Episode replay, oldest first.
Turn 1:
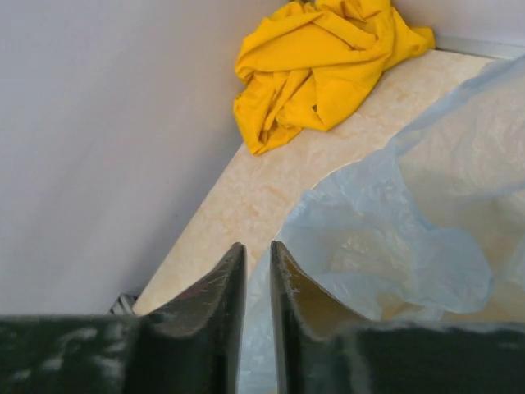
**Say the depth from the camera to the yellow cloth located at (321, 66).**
Approx. 0.598 m

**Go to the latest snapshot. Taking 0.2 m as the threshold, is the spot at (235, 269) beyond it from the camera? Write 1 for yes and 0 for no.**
0

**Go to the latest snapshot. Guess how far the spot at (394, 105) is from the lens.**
Approx. 0.552 m

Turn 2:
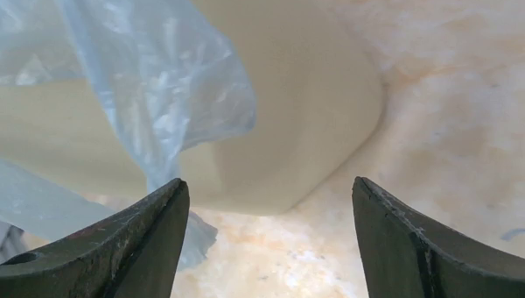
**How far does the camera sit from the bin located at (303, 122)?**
Approx. 0.267 m

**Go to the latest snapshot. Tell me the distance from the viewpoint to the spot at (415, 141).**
Approx. 0.301 m

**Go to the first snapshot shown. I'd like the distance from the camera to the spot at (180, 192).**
Approx. 0.745 m

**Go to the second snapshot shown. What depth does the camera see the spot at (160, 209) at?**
Approx. 0.116 m

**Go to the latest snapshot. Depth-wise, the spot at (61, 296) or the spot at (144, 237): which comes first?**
The spot at (61, 296)

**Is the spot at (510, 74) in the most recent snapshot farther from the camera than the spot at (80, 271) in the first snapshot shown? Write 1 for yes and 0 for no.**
0

